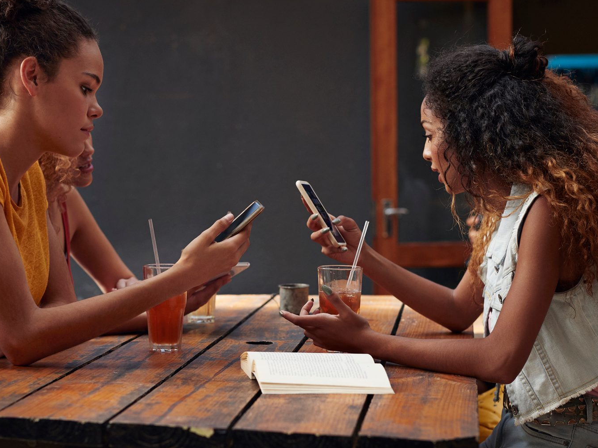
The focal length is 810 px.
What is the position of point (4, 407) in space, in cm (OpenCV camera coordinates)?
(-46, 29, 124)

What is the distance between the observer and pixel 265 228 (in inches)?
173

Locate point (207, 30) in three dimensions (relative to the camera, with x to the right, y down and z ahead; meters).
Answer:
(-0.49, -1.03, 4.33)

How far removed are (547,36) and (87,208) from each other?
5.52 m

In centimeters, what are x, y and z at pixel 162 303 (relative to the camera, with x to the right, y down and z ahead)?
(-29, 17, 170)

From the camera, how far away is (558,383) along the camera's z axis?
5.05 ft

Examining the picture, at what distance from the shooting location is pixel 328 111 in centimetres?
434

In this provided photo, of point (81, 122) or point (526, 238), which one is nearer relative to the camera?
point (526, 238)

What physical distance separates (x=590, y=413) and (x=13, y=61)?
4.50ft

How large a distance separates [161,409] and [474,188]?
86 centimetres

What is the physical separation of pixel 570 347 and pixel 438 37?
9.61ft

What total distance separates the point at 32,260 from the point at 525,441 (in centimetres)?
114

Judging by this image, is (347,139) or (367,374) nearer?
(367,374)

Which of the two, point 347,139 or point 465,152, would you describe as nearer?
point 465,152

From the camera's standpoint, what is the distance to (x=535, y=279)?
1470 millimetres

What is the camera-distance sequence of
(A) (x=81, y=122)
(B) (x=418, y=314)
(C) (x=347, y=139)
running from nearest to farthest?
(A) (x=81, y=122) < (B) (x=418, y=314) < (C) (x=347, y=139)

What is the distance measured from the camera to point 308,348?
1.79 meters

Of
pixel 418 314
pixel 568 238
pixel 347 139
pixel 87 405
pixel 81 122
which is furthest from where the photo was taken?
pixel 347 139

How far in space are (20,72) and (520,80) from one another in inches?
41.6

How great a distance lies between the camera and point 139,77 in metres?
4.37

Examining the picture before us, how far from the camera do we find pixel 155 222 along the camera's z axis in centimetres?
441

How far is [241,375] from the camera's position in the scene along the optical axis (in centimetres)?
151

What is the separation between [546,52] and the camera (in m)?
7.09
